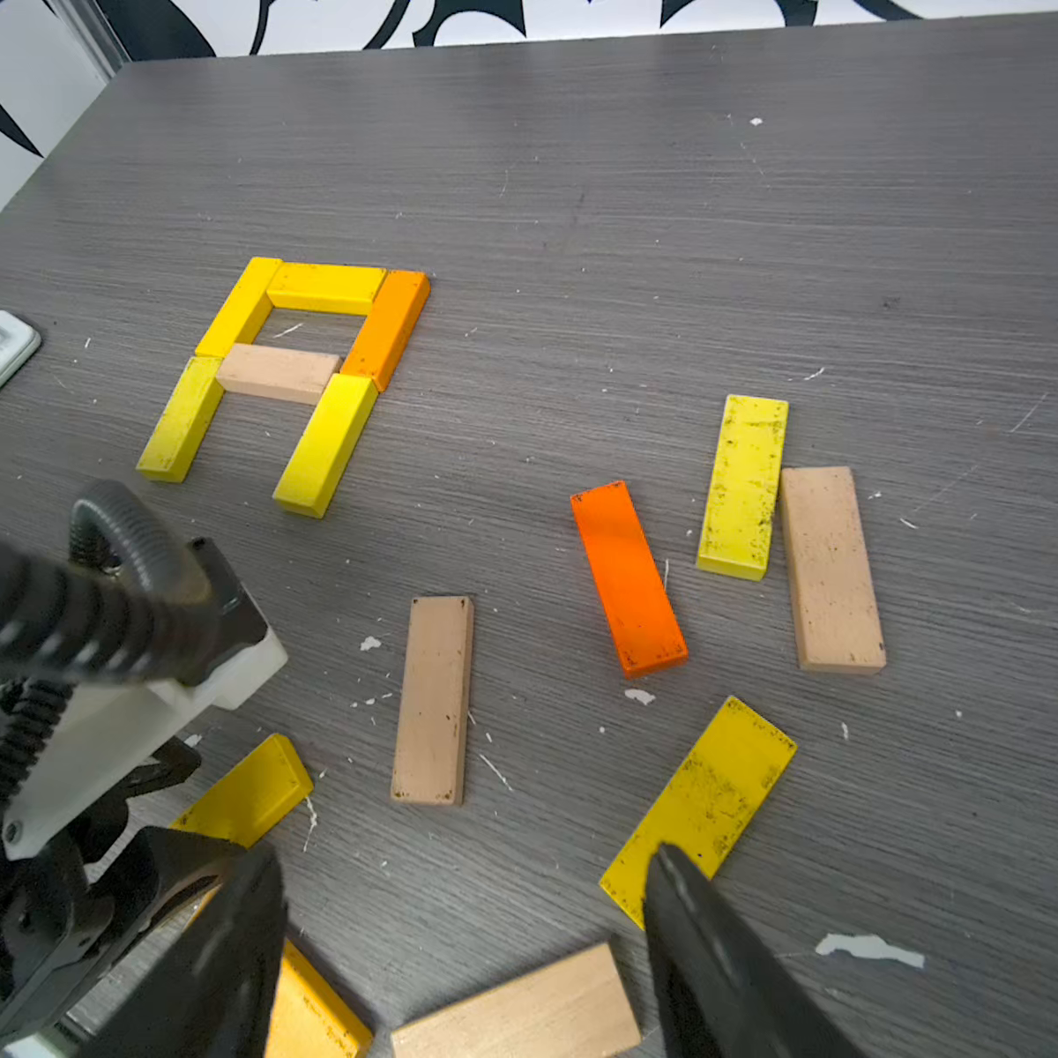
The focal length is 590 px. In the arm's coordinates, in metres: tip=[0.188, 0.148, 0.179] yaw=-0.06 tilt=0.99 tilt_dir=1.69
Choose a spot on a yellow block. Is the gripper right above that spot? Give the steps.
Yellow block: pixel (713, 795)
Going straight down, the gripper lands at: (589, 877)
Error right in the picture ~ 0.051 m
Error up in the picture ~ 0.026 m
Picture right, in the arm's axes = (cos(yaw), sin(yaw)) = (cos(-0.06), sin(-0.06)) = (0.998, -0.060)
Picture up, in the arm's axes = (-sin(yaw), cos(yaw)) = (0.060, 0.998)
Move = error right * picture right + error up * picture up = 0.051 * (0.998, -0.060) + 0.026 * (0.060, 0.998) = (0.052, 0.023) m
Goal = tip + move = (0.188, 0.148) + (0.052, 0.023) = (0.240, 0.171) m
Length of the move = sqrt(0.052**2 + 0.023**2) = 0.057 m
Lined up (within 0.02 m)? 0.057 >= 0.02, so no
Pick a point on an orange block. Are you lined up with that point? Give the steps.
Orange block: pixel (649, 641)
Going straight down, the gripper lands at: (589, 877)
Error right in the picture ~ 0.034 m
Error up in the picture ~ 0.084 m
Picture right, in the arm's axes = (cos(yaw), sin(yaw)) = (cos(-0.06), sin(-0.06)) = (0.998, -0.060)
Picture up, in the arm's axes = (-sin(yaw), cos(yaw)) = (0.060, 0.998)
Move = error right * picture right + error up * picture up = 0.034 * (0.998, -0.060) + 0.084 * (0.060, 0.998) = (0.039, 0.082) m
Goal = tip + move = (0.188, 0.148) + (0.039, 0.082) = (0.227, 0.230) m
Length of the move = sqrt(0.039**2 + 0.082**2) = 0.091 m
Lined up (within 0.02 m)? 0.091 >= 0.02, so no
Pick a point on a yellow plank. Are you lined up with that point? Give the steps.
Yellow plank: pixel (314, 472)
Going straight down, the gripper lands at: (589, 877)
Error right in the picture ~ -0.142 m
Error up in the picture ~ 0.195 m
Picture right, in the arm's axes = (cos(yaw), sin(yaw)) = (cos(-0.06), sin(-0.06)) = (0.998, -0.060)
Picture up, in the arm's axes = (-sin(yaw), cos(yaw)) = (0.060, 0.998)
Move = error right * picture right + error up * picture up = -0.142 * (0.998, -0.060) + 0.195 * (0.060, 0.998) = (-0.130, 0.203) m
Goal = tip + move = (0.188, 0.148) + (-0.130, 0.203) = (0.058, 0.351) m
Length of the move = sqrt((-0.130)**2 + 0.203**2) = 0.241 m
Lined up (within 0.02 m)? 0.241 >= 0.02, so no
